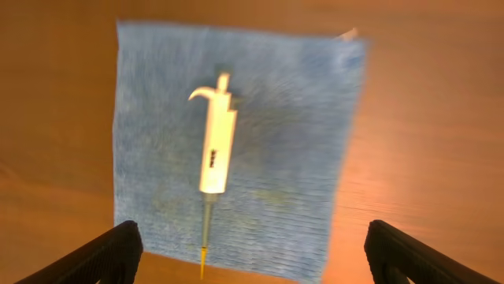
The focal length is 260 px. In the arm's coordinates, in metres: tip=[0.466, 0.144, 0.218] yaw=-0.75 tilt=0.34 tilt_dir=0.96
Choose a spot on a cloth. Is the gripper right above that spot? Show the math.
Cloth: at (299, 158)
Spot straight below the gripper: (267, 148)
Error right in the picture ≈ 0.040 m
Error up in the picture ≈ -0.012 m
Picture right, in the arm's axes = (cos(yaw), sin(yaw)) = (cos(-0.75), sin(-0.75)) = (0.732, -0.682)
Picture up, in the arm's axes = (-sin(yaw), cos(yaw)) = (0.682, 0.732)
Move = error right · picture right + error up · picture up = 0.040 · (0.732, -0.682) + (-0.012) · (0.682, 0.732) = (0.021, -0.036) m
Target = tip + move = (0.466, 0.144) + (0.021, -0.036) = (0.487, 0.108) m
Length of the move = √(0.021² + (-0.036)²) = 0.042 m
Lined up (within 0.02 m)? 0.042 ≥ 0.02, so no
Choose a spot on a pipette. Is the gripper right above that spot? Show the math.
Pipette: at (216, 150)
Spot straight below the gripper: (267, 148)
Error right in the picture ≈ -0.058 m
Error up in the picture ≈ -0.001 m
Picture right, in the arm's axes = (cos(yaw), sin(yaw)) = (cos(-0.75), sin(-0.75)) = (0.732, -0.682)
Picture up, in the arm's axes = (-sin(yaw), cos(yaw)) = (0.682, 0.732)
Move = error right · picture right + error up · picture up = -0.058 · (0.732, -0.682) + (-0.001) · (0.682, 0.732) = (-0.043, 0.039) m
Target = tip + move = (0.466, 0.144) + (-0.043, 0.039) = (0.423, 0.183) m
Length of the move = √((-0.043)² + 0.039²) = 0.058 m
Lined up (within 0.02 m)? 0.058 ≥ 0.02, so no
